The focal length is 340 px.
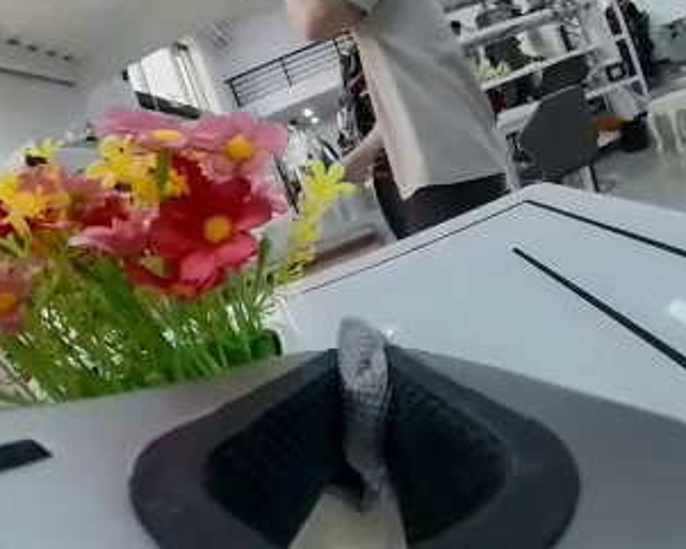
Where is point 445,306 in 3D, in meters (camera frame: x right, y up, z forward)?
(0.085, -0.028, 0.285)

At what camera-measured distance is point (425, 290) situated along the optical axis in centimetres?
32.5

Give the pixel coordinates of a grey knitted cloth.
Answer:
(361, 397)

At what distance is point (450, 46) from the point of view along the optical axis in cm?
62.8

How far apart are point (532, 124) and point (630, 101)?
253.7cm

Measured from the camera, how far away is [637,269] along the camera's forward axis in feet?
0.638

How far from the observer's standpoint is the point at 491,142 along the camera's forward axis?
0.694 metres

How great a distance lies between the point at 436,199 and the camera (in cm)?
72.9

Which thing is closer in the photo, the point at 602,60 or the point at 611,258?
the point at 611,258

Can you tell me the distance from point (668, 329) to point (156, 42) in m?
3.948

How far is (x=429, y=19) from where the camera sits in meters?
0.605

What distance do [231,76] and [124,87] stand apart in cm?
237.8

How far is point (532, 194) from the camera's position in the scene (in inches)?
15.98

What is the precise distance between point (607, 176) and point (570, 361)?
115.29 inches

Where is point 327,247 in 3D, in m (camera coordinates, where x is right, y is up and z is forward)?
(-0.149, 0.248, 3.217)

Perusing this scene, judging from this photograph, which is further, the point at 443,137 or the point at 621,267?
the point at 443,137

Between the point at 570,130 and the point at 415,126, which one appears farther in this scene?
the point at 570,130

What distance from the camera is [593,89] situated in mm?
2324
